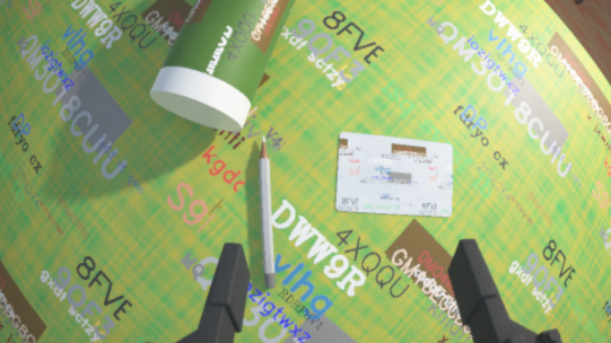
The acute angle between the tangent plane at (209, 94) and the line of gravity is 64°.
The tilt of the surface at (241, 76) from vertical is 39°.
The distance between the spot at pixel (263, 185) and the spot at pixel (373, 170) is 3 inches.
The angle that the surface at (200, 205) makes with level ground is 0°.
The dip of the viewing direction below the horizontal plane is 81°.
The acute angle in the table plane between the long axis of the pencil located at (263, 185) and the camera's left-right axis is 87°.
